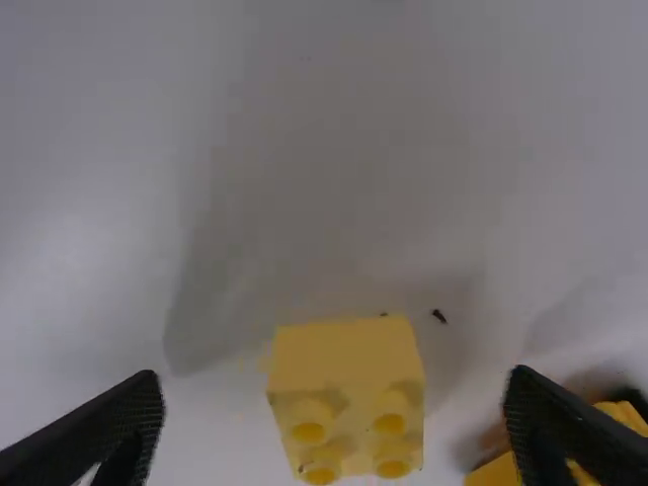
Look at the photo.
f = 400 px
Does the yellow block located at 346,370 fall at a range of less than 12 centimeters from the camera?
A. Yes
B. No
A
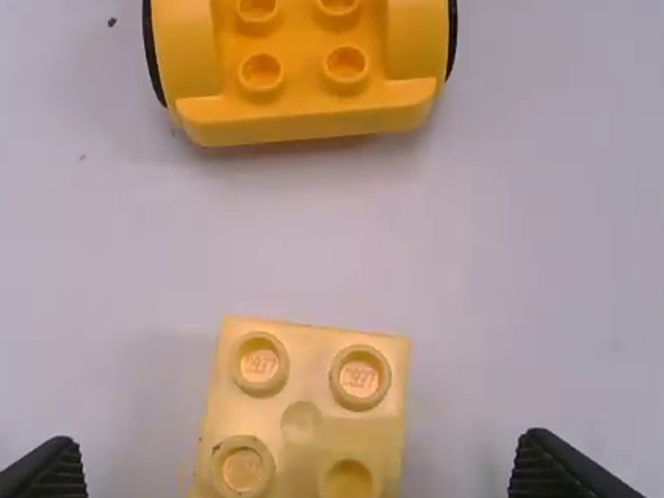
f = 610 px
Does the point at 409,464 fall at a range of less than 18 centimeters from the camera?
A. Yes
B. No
A
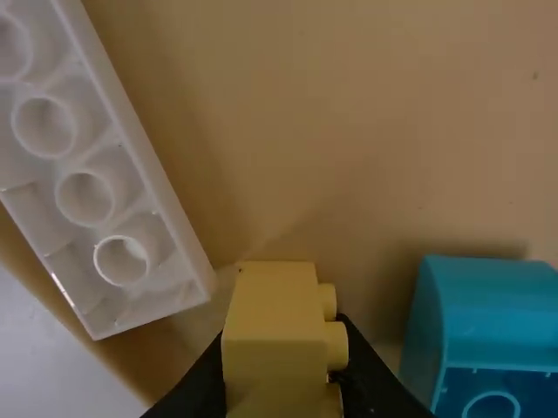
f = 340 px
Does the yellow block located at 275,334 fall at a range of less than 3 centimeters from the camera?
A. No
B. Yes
A
